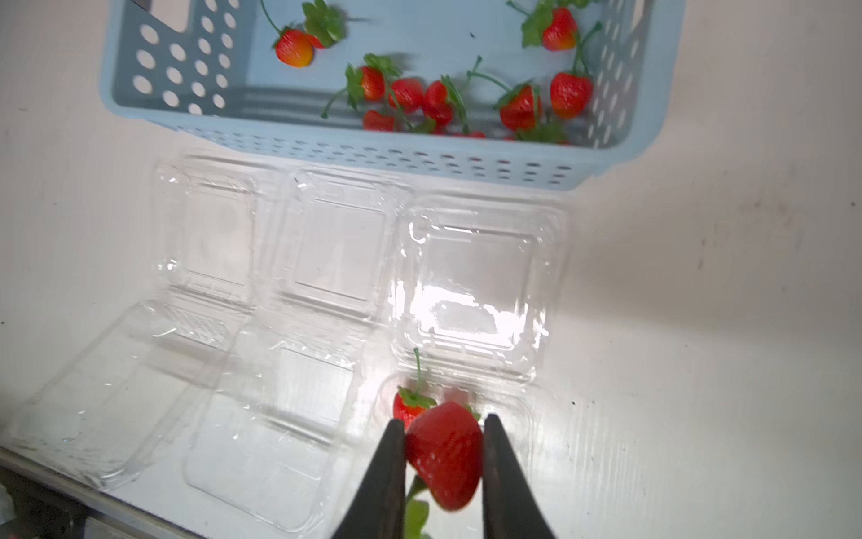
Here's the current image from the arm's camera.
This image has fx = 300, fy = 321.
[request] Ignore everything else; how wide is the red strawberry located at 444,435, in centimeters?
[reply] Roughly 2.0 centimeters.
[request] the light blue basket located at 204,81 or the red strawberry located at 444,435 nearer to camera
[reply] That's the red strawberry.
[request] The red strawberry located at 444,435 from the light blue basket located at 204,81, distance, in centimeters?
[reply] Looks like 28.4 centimeters.
